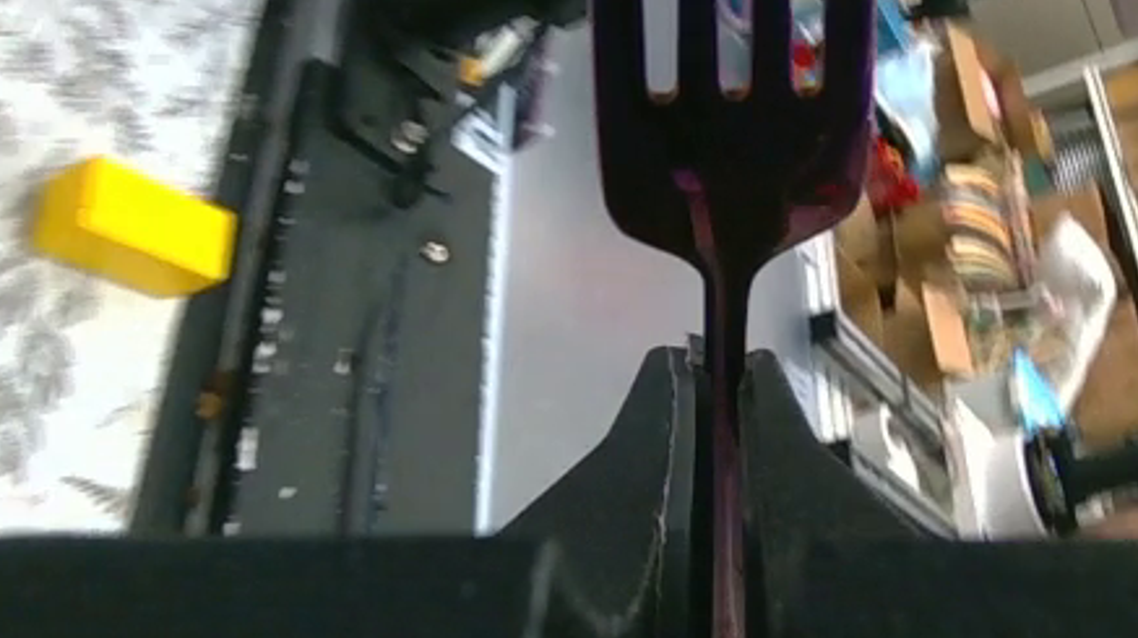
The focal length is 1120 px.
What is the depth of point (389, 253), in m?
0.477
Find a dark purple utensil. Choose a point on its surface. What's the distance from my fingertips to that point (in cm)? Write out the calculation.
Where the fingertips would meet: at (720, 359), depth ≈ 14.9 cm
Dark purple utensil: at (735, 167), depth ≈ 11.5 cm
Forward = object depth - fingertip depth = 11.5 - 14.9 = -3.4 cm
Right of the fingertips ≈ 0.2 cm
Down from the fingertips ≈ -2.4 cm
Straight-line distance = sqrt(forward^2 + right^2 + down^2) = sqrt((-3.4)^2 + 0.2^2 + (-2.4)^2) = 4.2 cm
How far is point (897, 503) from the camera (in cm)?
88.2
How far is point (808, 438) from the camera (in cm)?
10.6
